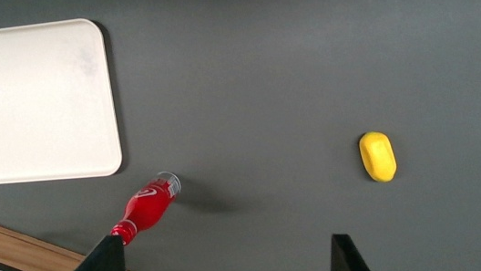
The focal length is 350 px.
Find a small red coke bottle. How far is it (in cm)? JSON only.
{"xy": [148, 203], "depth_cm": 49.6}
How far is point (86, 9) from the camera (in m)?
0.57
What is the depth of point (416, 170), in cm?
57.4
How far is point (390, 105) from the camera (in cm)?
56.2
